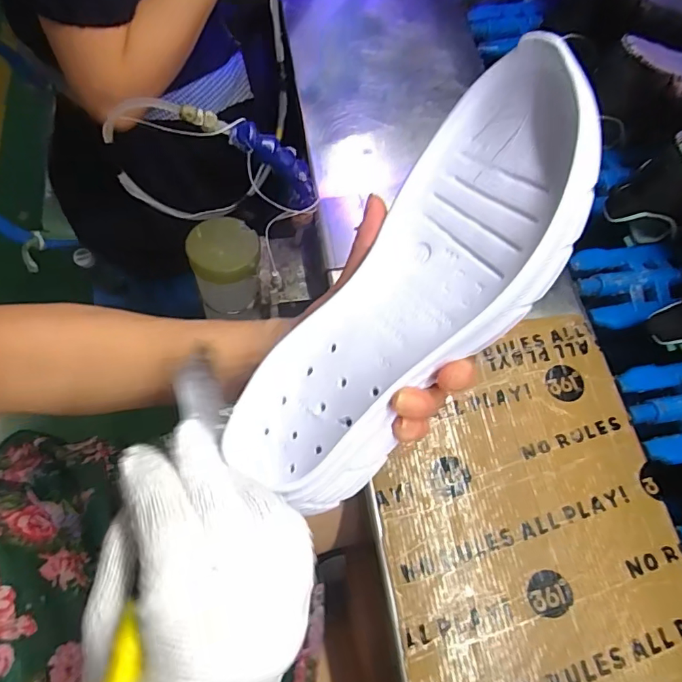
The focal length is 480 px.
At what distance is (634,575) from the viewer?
0.37 metres

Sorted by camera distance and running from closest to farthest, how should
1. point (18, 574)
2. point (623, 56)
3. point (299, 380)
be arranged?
point (299, 380)
point (18, 574)
point (623, 56)

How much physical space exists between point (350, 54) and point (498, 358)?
1.439ft

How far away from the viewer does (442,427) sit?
41.0 centimetres

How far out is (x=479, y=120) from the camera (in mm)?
261

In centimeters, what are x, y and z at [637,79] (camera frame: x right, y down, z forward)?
(31.0, -27.3, 50.7)

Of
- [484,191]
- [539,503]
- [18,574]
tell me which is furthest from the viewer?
[539,503]

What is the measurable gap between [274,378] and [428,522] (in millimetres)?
187

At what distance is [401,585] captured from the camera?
0.36 metres

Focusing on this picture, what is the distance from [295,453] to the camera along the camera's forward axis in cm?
27.2

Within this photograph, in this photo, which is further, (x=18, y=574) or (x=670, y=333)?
(x=670, y=333)

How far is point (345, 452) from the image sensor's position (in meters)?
0.24

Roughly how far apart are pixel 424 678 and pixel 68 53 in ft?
1.98

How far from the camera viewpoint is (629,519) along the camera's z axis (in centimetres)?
38.3

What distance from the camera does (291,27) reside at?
2.211 ft

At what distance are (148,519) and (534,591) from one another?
306mm

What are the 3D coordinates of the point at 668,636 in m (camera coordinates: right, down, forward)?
(0.238, 0.215, 0.352)

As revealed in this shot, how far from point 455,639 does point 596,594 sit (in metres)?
0.11

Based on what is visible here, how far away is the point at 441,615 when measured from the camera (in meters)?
0.36

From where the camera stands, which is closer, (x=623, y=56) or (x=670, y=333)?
(x=670, y=333)

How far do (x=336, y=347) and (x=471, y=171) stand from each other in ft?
0.40

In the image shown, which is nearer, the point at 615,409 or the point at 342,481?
the point at 342,481

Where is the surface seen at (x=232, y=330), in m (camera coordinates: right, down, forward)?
(-0.075, -0.007, 0.334)
